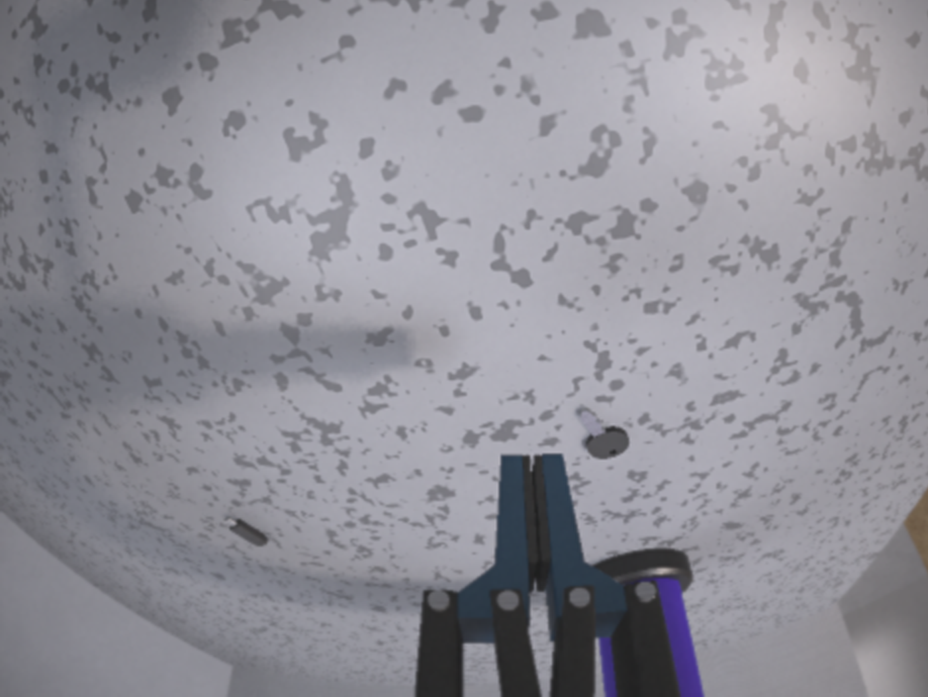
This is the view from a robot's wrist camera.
**quick check: the plug seen at column 246, row 531 left or right of the tool tip**
left

**Along the approach direction, how far is the plug seen at column 246, row 531 past the fingertips in cm?**
approx. 6.2 cm

**Does the TCP fall short of the key seen at column 602, row 436 after 5 cm along its heading?**
yep

**I need the approach-axis distance from the fingertips to the spot at column 539, row 397. Use cm.**
approx. 6.6 cm

**Straight-line distance, gripper fingertips to the spot at column 663, row 72 in cm?**
approx. 12.9 cm

